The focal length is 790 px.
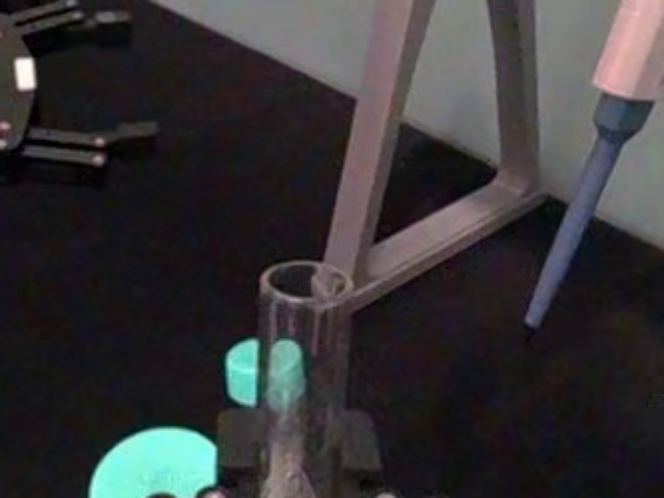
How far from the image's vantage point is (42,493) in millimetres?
323

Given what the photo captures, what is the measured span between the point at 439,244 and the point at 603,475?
151 millimetres

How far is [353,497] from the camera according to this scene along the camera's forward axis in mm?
146

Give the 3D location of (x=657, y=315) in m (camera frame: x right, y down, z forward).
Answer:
(0.163, 0.033, 0.417)

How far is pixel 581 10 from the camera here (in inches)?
17.33

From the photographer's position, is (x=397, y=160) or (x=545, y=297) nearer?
(x=545, y=297)

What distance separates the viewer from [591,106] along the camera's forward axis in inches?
18.17

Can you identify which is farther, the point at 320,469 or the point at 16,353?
the point at 16,353

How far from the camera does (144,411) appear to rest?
359 mm

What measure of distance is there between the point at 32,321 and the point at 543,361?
25.8 cm

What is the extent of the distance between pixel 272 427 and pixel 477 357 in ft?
0.87

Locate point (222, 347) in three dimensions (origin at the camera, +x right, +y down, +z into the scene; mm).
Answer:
(-55, 49, 392)

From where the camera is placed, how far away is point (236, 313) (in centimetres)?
41.3

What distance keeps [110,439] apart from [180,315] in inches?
3.29

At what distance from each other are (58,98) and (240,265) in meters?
0.28

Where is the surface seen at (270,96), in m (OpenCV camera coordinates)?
(-0.049, -0.121, 0.614)

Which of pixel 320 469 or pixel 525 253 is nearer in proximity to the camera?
pixel 320 469

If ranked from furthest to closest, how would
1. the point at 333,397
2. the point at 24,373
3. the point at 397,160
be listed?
the point at 397,160, the point at 24,373, the point at 333,397

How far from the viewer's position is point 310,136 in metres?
0.56

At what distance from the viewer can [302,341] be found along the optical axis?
0.443 ft

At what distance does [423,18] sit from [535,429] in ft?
0.61

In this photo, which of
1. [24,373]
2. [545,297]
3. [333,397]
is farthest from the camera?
[24,373]

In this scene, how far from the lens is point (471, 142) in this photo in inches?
21.57
